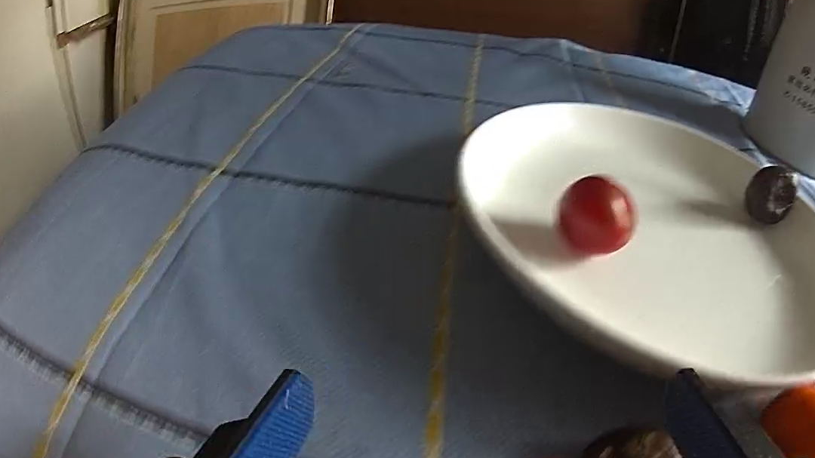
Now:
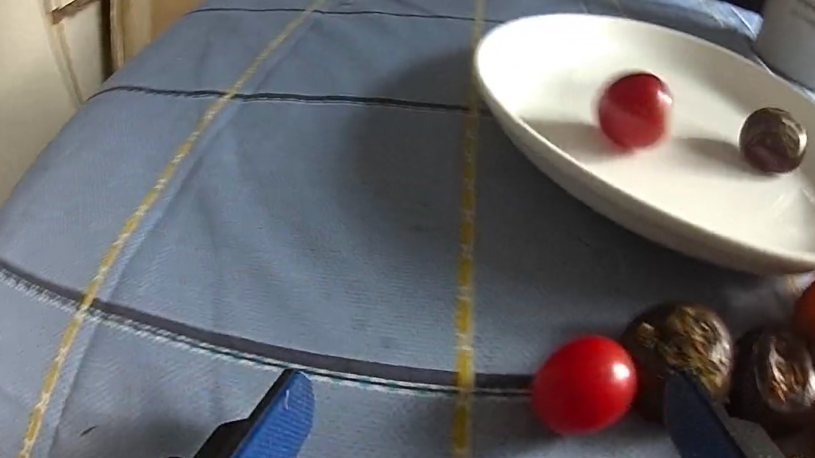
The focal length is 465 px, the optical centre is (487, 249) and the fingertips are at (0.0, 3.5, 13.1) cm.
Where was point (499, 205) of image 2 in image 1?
[474, 313]
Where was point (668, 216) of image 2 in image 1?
[627, 336]
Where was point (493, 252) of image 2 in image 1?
[466, 363]
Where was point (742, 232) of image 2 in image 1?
[709, 340]
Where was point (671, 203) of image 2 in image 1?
[632, 319]
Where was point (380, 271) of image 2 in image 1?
[356, 378]
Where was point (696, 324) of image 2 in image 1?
[653, 450]
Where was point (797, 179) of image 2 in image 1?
[771, 275]
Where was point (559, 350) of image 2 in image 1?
out of view
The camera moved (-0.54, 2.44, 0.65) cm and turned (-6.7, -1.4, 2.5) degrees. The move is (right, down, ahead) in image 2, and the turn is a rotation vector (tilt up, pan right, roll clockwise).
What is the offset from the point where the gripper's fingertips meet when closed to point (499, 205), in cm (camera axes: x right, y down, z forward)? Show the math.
In image 1: (474, 313)
Lens distortion: small
Without the rotation = (474, 313) rotated by (6.7, 1.4, -2.5) degrees = (487, 258)
Shift in y = 258 - 205 = 53 px
Pixels from centre = 258 - 249 = 9 px
Depth = (focal length × move down - pixels from centre × move ahead) / shift = (465 × 2.44 - 9 × 0.65) / 53 = (1134.6 - 5.85) / 53 = 1128.75 / 53 = 21.3 cm
Right of the camera = (x - centre x) × depth / focal length = (499 - 487) × 21.3 / 465 = 0.5 cm
Down from the camera = (y - centre y) × depth / focal length = (205 - 249) × 21.3 / 465 = -2.0 cm
Offset = (right, down, depth) - fingertips = (0.5, -2.0, 21.3) - (0.0, 3.5, 13.1) = (0.5, -5.5, 8.2) cm
Would closing now pinch that exact spot? no
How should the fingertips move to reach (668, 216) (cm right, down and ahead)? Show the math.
In image 1: (627, 336)
Lens distortion: too large to triangulate
Depth ≈ 14.9 cm
Right of the camera ≈ 6.1 cm
Down from the camera ≈ -1.1 cm
Offset = (right, down, depth) - fingertips = (6.1, -1.1, 14.9) - (0.0, 3.5, 13.1) = (6.1, -4.6, 1.8) cm
Would closing now pinch that exact spot? no
